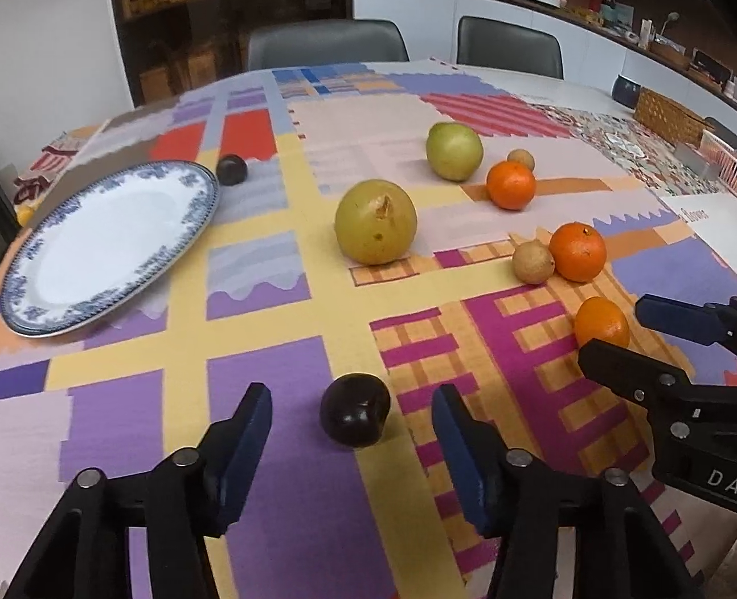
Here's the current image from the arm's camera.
Q: Can you tell how far the patchwork tablecloth seen at (x=264, y=370) is from the camera (centimetres)? Return JSON.
A: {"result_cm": 16.1}
Q: Compare the yellow pear seen at (x=376, y=222) with the dark plum seen at (x=353, y=411): which one is closer to the camera? Return JSON.
A: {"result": "dark plum"}
Q: depth of the spot at pixel (x=254, y=196)
(in centimetres) Return JSON.
A: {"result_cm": 25.9}
Q: At what distance from the camera does the spot at pixel (x=473, y=174) appear (centimetres)? Return JSON.
A: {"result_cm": 29.0}
Q: Give me the depth of the spot at pixel (x=572, y=241). (in centimetres) Return JSON.
A: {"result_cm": 19.0}
Q: what is distance of the spot at pixel (x=373, y=550) to the camera
(in centimetres) Return JSON.
A: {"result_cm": 10.9}
Q: Which is farther from the spot the photo was taken from, the spot at pixel (x=195, y=219) or the spot at pixel (x=413, y=3)? Return JSON.
A: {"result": "spot at pixel (x=413, y=3)"}
Q: Please determine how far apart the yellow pear seen at (x=376, y=222) and the patchwork tablecloth seen at (x=264, y=370) are. (in centimetres) Return JSON.
A: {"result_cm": 9.3}
